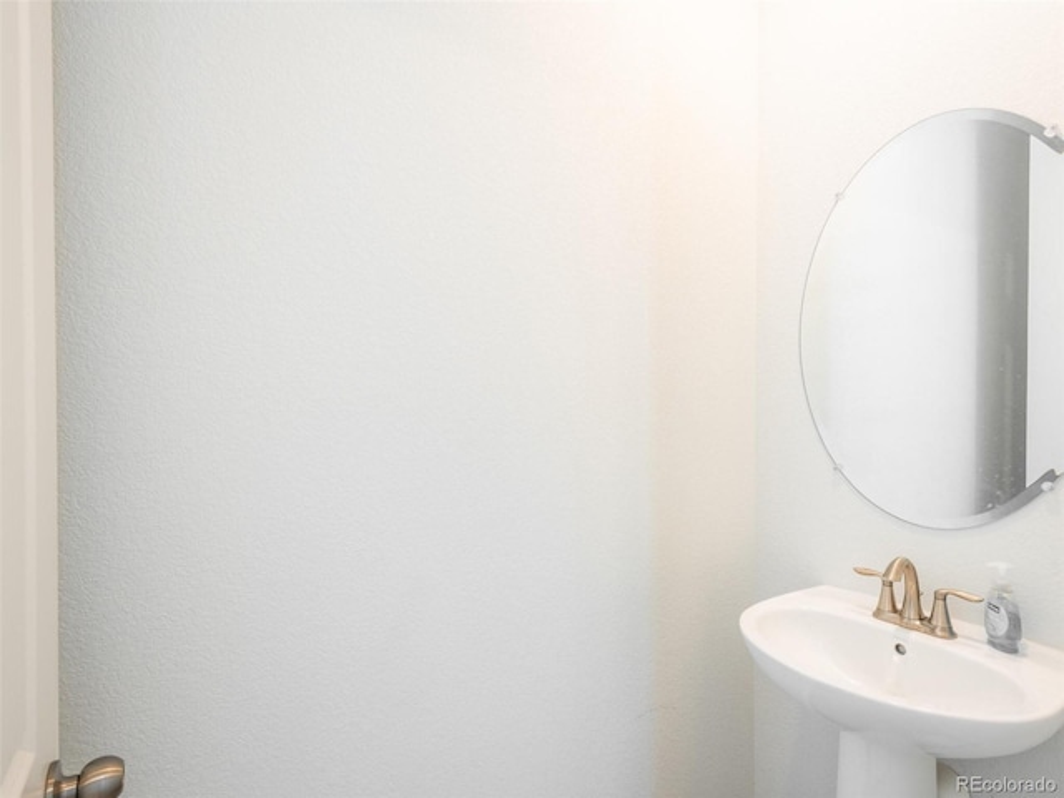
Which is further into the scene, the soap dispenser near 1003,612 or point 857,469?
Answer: point 857,469
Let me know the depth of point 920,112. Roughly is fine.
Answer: 139 cm
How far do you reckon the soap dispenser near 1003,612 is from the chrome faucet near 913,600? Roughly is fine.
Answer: 15 cm
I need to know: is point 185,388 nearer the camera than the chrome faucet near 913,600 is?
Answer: yes
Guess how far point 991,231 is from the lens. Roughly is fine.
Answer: 130 cm
